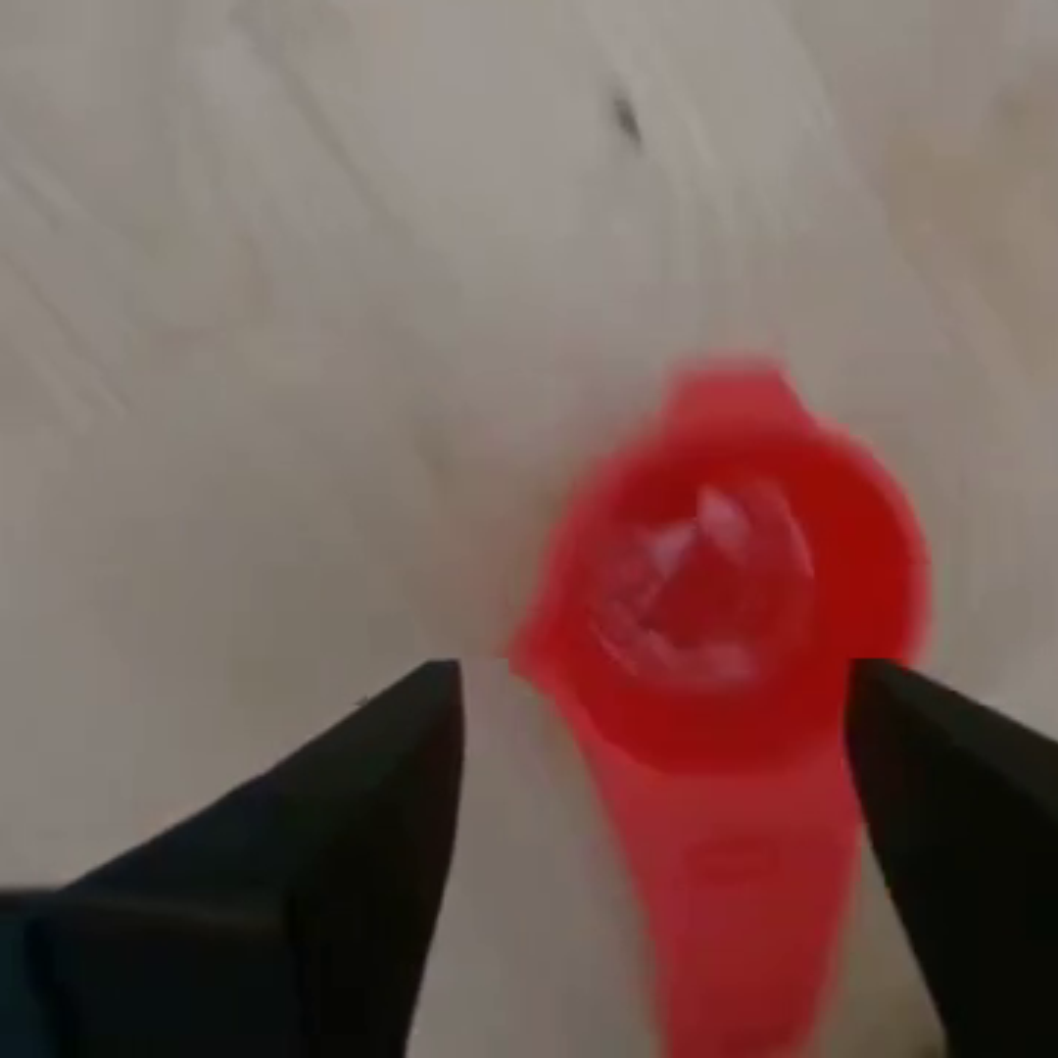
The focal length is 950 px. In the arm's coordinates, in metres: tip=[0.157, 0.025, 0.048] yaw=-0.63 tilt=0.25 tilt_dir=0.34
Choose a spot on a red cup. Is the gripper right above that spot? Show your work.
Red cup: at (718, 601)
Where the gripper would land: (577, 598)
Gap right in the picture ≈ 0.023 m
Gap up in the picture ≈ -0.001 m
Picture right, in the arm's axes = (cos(yaw), sin(yaw)) = (cos(-0.63), sin(-0.63)) = (0.808, -0.589)
Picture up, in the arm's axes = (-sin(yaw), cos(yaw)) = (0.589, 0.808)
Move = gap right × picture right + gap up × picture up = 0.023 × (0.808, -0.589) + (-0.001) × (0.589, 0.808) = (0.018, -0.014) m
New position = tip + move = (0.157, 0.025) + (0.018, -0.014) = (0.175, 0.011) m
Length of the move = √(0.018² + (-0.014)²) = 0.023 m
Lined up (within 0.02 m)? 0.023 ≥ 0.02, so no
